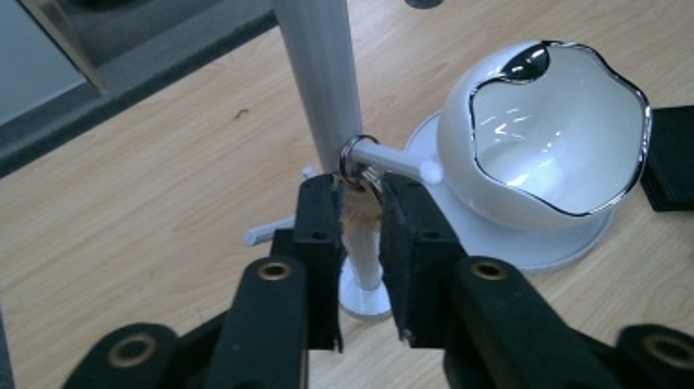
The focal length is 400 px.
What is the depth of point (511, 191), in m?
0.246
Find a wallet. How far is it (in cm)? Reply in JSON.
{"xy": [676, 173], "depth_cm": 30.9}
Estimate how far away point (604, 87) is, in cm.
28.5
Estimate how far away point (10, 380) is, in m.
0.930
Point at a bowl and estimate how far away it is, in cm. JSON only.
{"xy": [544, 123], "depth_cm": 32.5}
